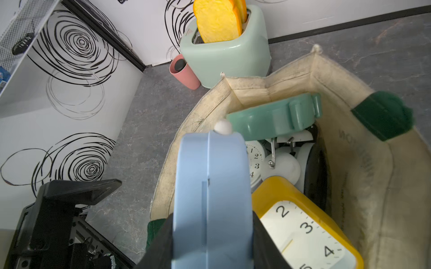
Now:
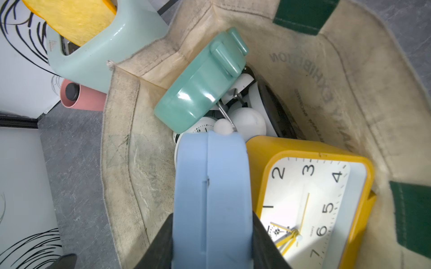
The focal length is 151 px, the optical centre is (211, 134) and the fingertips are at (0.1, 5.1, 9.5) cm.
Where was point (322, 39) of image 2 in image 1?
[386, 147]
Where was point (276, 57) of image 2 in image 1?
[343, 135]
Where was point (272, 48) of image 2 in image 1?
[344, 126]
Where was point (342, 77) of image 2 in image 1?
[385, 186]
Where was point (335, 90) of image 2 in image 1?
[374, 192]
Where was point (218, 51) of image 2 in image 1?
[294, 107]
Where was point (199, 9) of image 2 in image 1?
[298, 71]
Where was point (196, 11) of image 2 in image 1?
[296, 72]
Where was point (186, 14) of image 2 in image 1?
[287, 71]
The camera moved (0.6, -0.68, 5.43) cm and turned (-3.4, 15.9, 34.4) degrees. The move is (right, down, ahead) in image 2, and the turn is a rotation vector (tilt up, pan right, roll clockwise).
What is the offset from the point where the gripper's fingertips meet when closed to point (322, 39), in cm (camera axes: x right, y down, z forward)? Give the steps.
Match in image 1: (386, 147)
Lens distortion: small
Without the rotation = (386, 147) rotated by (3.4, -15.9, -34.4) degrees = (294, 67)
Shift in x = 294 - 322 = -28 px
Pixels from centre = 294 - 211 = 83 px
Depth = (focal length * move right - pixels from centre * move ahead) / shift = (151 * 0.6 - 83 * 5.43) / (-28) = (90.6 - 450.69) / (-28) = -360.09 / (-28) = 12.9 cm
Right of the camera ~ 9.5 cm
Down from the camera ~ -7.5 cm
Offset = (right, down, depth) - fingertips = (9.5, -7.5, 12.9) - (0.1, 5.1, 9.5) = (9.4, -12.6, 3.4) cm
If I closed now, would that point be between the fingertips? no
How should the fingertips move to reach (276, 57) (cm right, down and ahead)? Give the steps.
Match in image 1: (343, 135)
Lens distortion: small, but non-square pixels can throw off triangulation
Estimated depth ~ 18.5 cm
Right of the camera ~ 8.0 cm
Down from the camera ~ -8.7 cm
Offset = (right, down, depth) - fingertips = (8.0, -8.7, 18.5) - (0.1, 5.1, 9.5) = (7.9, -13.8, 9.0) cm
If I closed now, would that point be between the fingertips? no
